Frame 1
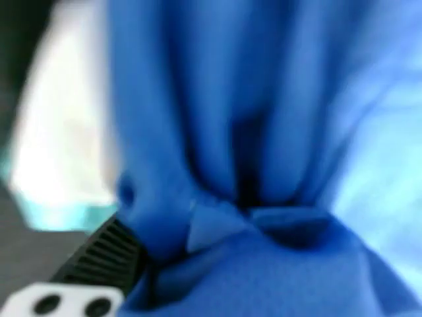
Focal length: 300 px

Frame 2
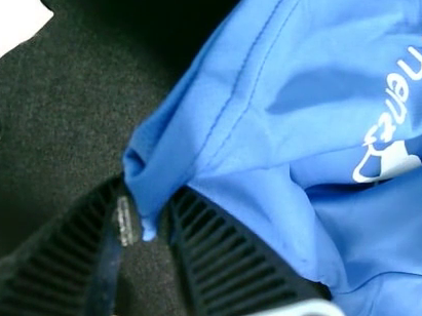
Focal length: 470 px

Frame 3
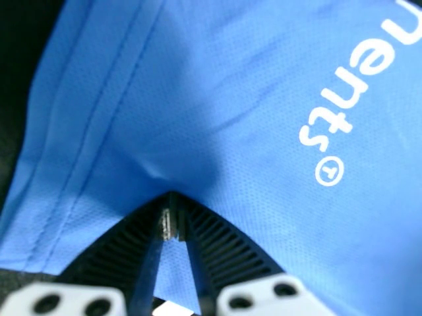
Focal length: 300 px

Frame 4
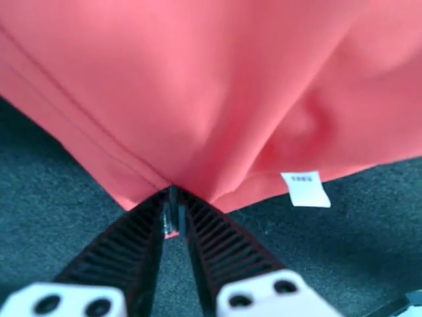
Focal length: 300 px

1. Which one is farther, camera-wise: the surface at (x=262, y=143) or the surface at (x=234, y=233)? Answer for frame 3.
surface at (x=262, y=143)
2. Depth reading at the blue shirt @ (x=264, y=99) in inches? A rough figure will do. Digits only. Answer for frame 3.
5
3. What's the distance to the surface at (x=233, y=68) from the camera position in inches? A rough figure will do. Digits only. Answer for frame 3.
5
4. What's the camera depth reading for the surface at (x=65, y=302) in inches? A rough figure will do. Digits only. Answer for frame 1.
3
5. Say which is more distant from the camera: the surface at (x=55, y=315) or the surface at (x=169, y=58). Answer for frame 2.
surface at (x=169, y=58)
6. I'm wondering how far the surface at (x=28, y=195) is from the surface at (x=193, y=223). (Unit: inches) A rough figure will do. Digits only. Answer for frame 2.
7
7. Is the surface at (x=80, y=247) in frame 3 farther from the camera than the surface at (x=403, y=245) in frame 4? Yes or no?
no
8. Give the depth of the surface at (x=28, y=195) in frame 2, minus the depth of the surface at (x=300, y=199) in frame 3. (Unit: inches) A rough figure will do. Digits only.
4
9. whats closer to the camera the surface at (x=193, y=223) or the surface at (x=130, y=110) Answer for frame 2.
surface at (x=193, y=223)
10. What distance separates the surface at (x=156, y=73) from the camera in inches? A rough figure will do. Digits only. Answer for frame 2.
9
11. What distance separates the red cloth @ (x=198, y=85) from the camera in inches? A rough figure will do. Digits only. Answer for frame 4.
5
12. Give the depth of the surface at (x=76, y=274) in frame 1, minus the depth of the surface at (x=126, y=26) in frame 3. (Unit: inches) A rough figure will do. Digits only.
-1
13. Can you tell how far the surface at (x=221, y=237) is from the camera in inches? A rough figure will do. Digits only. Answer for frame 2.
4
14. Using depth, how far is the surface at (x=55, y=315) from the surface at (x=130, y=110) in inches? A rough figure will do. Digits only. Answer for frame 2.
6
